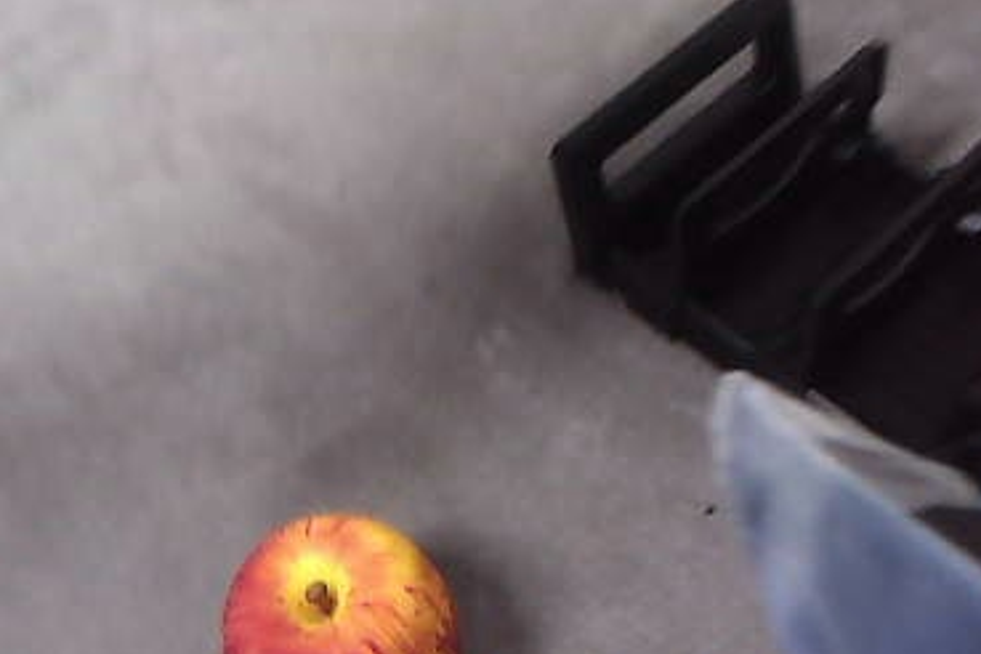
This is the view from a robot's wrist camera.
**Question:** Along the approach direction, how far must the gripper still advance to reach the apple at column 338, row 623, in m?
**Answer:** 0.167 m more.

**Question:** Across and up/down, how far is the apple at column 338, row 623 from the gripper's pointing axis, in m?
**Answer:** Move the gripper 0.003 m left and 0.178 m down.

